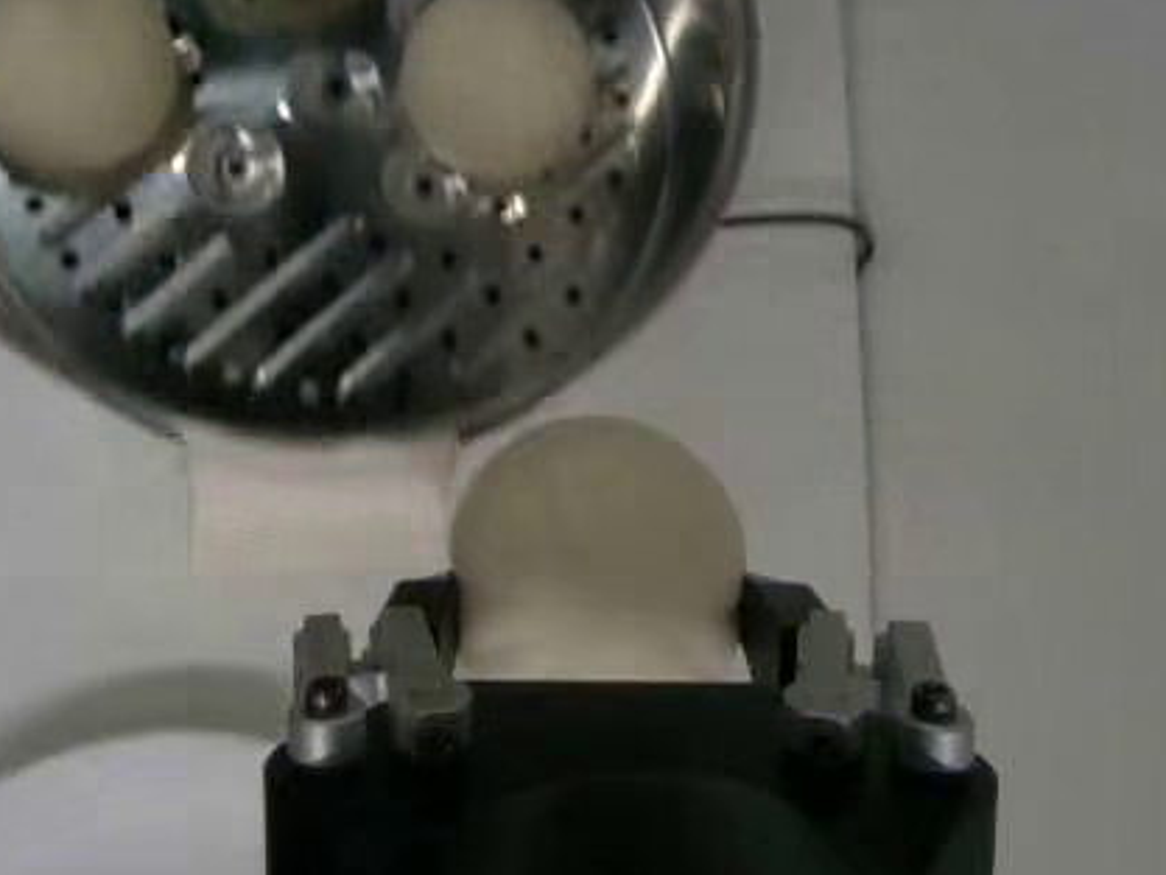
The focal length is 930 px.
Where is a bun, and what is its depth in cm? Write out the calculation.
Pixel: (594, 540)
Endpoints: (451, 547), (745, 547)
Span in pixels = 745 - 451 = 294 px
Actual span ~ 7.2 cm
Depth = focal length * actual span / span in pixels = 930 * 7.2 / 294 = 22.8 cm
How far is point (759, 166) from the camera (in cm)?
56.4
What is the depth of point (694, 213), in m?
0.32
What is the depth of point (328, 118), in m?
0.36
